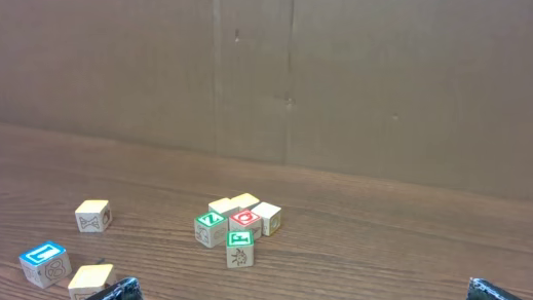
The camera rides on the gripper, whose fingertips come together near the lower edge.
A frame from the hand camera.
fingers to the block at pixel (x=43, y=261) how far
Roughly is fine.
Answer: approx 357 millimeters
